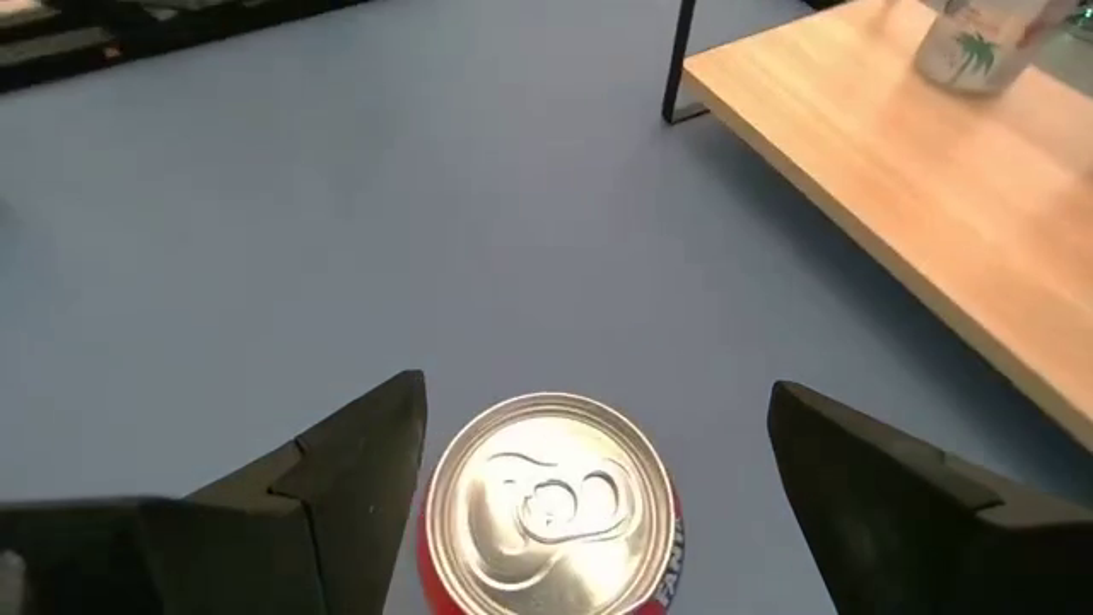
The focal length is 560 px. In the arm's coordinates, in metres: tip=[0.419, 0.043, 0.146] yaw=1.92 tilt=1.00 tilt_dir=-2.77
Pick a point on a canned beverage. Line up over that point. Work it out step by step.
Canned beverage: pixel (552, 520)
Where the gripper would land: (602, 452)
Error right in the image ≈ -0.012 m
Error up in the image ≈ -0.015 m
Image right, in the arm's axes = (cos(yaw), sin(yaw)) = (cos(1.92), sin(1.92)) = (-0.342, 0.940)
Image up, in the arm's axes = (-sin(yaw), cos(yaw)) = (-0.940, -0.342)
Move = error right · image right + error up · image up = -0.012 · (-0.342, 0.940) + (-0.015) · (-0.940, -0.342) = (0.018, -0.006) m
New position = tip + move = (0.419, 0.043) + (0.018, -0.006) = (0.437, 0.037) m
Distance to move = √(0.018² + (-0.006)²) = 0.019 m
Lined up before moving (within 0.02 m)? 0.019 < 0.02, so yes
